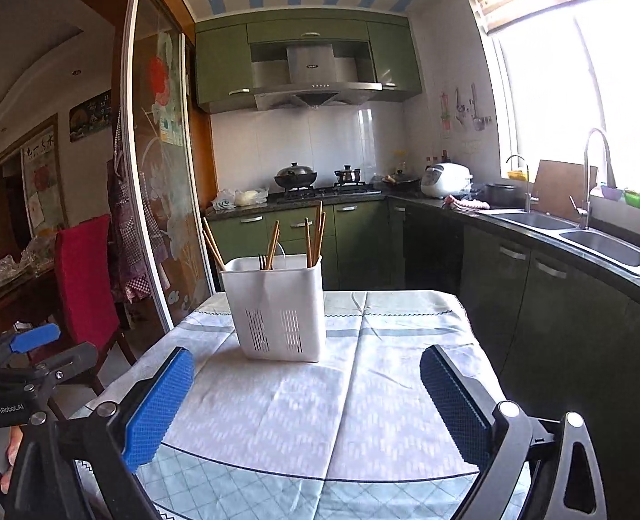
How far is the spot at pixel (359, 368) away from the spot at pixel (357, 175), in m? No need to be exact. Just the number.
1.91
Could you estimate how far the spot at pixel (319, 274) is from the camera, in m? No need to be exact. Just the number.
0.39
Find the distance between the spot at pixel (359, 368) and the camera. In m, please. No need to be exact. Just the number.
0.39
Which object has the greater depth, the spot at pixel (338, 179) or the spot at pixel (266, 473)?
spot at pixel (338, 179)
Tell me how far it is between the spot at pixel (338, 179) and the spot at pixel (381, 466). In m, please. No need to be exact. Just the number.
2.08
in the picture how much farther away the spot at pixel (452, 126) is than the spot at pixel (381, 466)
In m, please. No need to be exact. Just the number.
1.51
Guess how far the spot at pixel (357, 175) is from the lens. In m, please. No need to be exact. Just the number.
2.10
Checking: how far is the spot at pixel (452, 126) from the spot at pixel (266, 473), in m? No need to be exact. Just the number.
2.20
